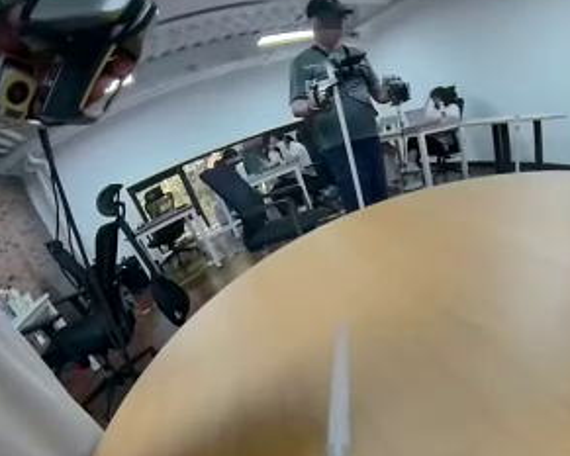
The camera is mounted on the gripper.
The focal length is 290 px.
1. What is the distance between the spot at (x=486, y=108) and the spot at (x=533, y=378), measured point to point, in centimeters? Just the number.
445.9
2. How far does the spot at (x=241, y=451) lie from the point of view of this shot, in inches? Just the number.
6.5
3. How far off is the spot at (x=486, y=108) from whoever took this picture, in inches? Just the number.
135.8
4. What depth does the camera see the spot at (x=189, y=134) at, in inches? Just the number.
207.6
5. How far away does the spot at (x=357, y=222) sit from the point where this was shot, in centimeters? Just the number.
56.3
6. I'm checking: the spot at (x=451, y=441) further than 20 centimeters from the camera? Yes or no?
No.
